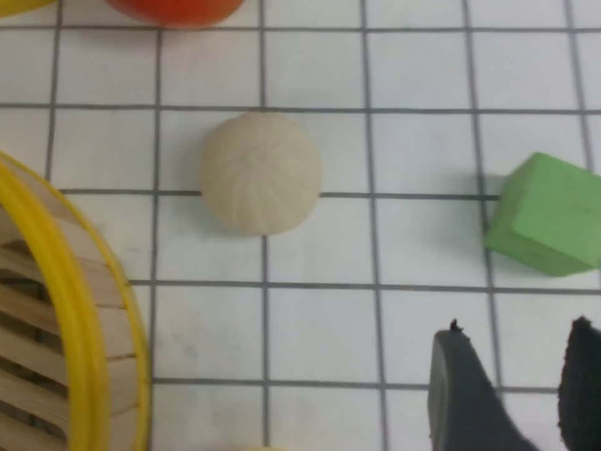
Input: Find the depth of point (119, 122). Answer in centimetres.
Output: The depth is 26.6 centimetres.
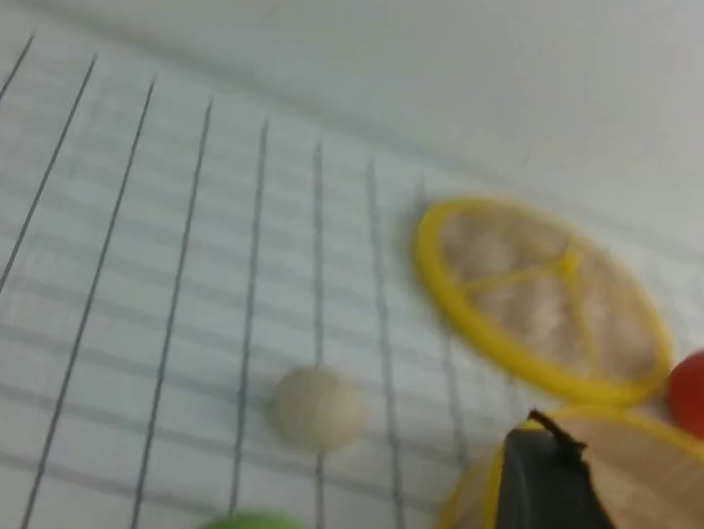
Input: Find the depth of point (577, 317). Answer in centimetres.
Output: The depth is 64.7 centimetres.
